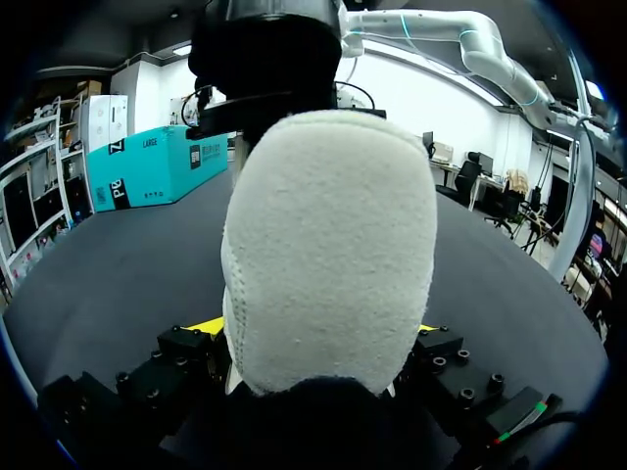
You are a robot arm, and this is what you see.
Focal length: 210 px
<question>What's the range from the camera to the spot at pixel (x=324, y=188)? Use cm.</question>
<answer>I'd say 4.7 cm.</answer>
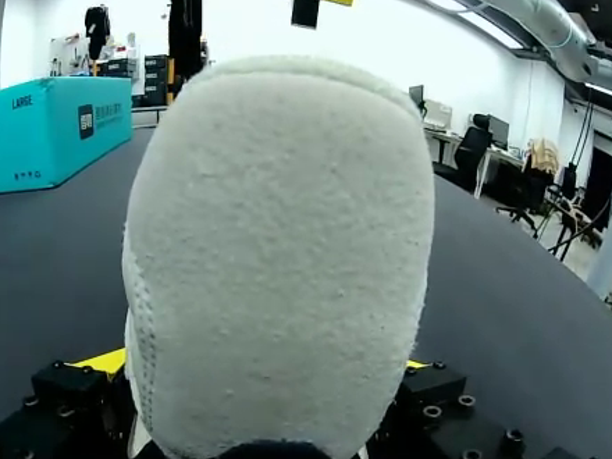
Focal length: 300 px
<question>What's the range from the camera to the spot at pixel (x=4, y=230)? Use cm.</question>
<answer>I'd say 17.8 cm.</answer>
